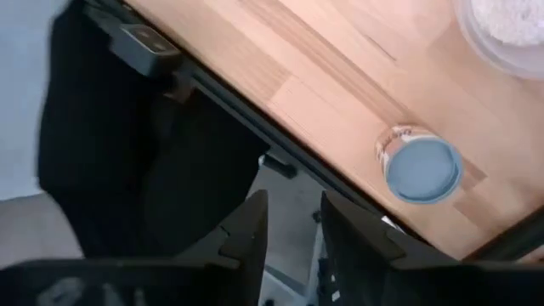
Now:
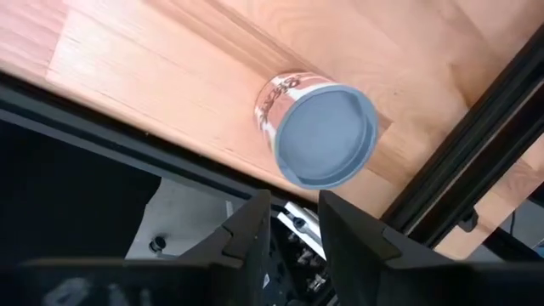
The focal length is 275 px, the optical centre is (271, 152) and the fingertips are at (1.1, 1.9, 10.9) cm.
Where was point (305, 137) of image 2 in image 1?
[408, 166]
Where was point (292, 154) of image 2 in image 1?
[397, 175]
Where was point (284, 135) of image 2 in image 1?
[394, 161]
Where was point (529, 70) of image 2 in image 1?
out of view
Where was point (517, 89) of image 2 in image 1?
out of view
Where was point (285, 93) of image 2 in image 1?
[400, 136]
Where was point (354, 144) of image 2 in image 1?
[443, 180]
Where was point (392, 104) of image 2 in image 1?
[488, 163]
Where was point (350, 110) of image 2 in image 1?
[444, 157]
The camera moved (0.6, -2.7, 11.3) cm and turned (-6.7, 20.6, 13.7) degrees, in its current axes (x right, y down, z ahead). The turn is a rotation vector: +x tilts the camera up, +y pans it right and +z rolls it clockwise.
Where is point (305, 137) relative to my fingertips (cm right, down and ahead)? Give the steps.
Match in image 1: (408, 166)
Lens distortion: small
Corrected for the turn = (408, 166) rotated by (6.7, -20.6, -13.7) degrees = (296, 115)
Shift in y = 115 - 137 = -22 px
Pixels from centre = 115 - 152 = -37 px
Depth = (focal length · move down - pixels from centre · move ahead) / shift = (275 · (-2.7) - (-37) · 11.3) / (-22) = (-742.5 - (-418.1)) / (-22) = -324.4 / (-22) = 14.7 cm
Right of the camera = (x - centre x) · depth / focal length = (305 - 271) · 14.7 / 275 = 1.8 cm
Down from the camera = (y - centre y) · depth / focal length = (137 - 152) · 14.7 / 275 = -0.8 cm
Offset = (right, down, depth) - fingertips = (1.8, -0.8, 14.7) - (1.1, 1.9, 10.9) = (0.7, -2.7, 3.8) cm
Would closing now pinch that exact spot? no
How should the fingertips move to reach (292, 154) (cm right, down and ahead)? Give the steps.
Match in image 1: (397, 175)
Lens distortion: small
Corrected for the turn = (397, 175) rotated by (6.7, -20.6, -13.7) degrees = (289, 126)
Shift in y = 126 - 154 = -28 px
Pixels from centre = 126 - 152 = -26 px
Depth = (focal length · move down - pixels from centre · move ahead) / shift = (275 · (-2.7) - (-26) · 11.3) / (-28) = (-742.5 - (-293.8)) / (-28) = -448.7 / (-28) = 16.0 cm
Right of the camera = (x - centre x) · depth / focal length = (292 - 271) · 16.0 / 275 = 1.2 cm
Down from the camera = (y - centre y) · depth / focal length = (154 - 152) · 16.0 / 275 = 0.1 cm
Offset = (right, down, depth) - fingertips = (1.2, 0.1, 16.0) - (1.1, 1.9, 10.9) = (0.1, -1.8, 5.1) cm
Would closing now pinch that exact spot? no
